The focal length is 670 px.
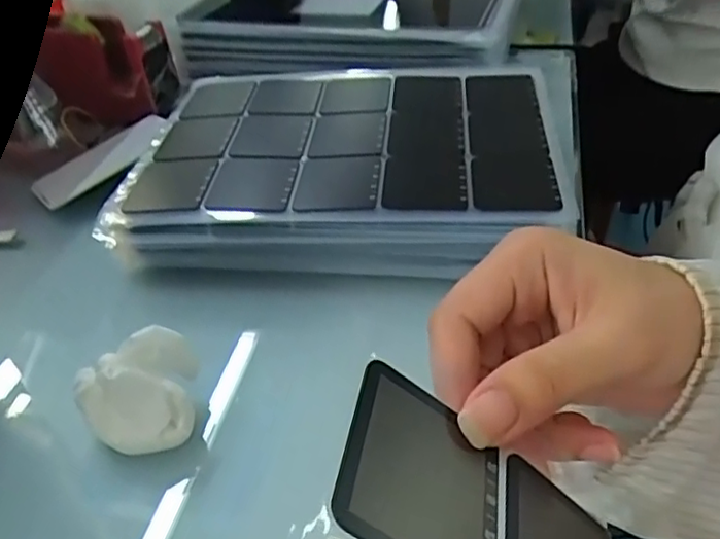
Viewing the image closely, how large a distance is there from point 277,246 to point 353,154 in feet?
0.28

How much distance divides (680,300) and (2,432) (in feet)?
1.25

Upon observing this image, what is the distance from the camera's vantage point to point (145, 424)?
1.018 ft

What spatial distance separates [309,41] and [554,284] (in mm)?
444

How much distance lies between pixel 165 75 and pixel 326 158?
0.814 feet

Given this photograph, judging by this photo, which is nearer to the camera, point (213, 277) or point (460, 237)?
point (460, 237)

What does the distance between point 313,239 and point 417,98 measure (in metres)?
0.17

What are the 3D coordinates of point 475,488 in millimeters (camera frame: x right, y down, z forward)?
(32, 61, 187)

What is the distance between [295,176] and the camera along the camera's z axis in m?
0.42

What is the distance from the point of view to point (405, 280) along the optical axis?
39.5 cm

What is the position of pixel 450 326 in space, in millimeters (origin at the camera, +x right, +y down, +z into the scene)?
(30, 19, 219)

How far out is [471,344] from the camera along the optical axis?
0.718 ft

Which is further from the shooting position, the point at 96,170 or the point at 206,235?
the point at 96,170

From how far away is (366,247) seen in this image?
0.39 m

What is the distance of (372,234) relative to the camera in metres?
0.38

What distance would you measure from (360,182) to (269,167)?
67 mm

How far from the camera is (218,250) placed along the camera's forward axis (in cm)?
40.9

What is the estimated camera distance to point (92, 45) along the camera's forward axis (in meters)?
0.55

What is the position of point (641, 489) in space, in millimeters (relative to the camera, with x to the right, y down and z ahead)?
(106, 83, 250)

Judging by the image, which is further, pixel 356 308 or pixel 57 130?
pixel 57 130

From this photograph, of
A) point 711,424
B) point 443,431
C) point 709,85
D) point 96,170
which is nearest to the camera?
point 443,431

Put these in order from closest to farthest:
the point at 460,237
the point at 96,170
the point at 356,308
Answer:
the point at 460,237
the point at 356,308
the point at 96,170

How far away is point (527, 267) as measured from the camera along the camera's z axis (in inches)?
8.96
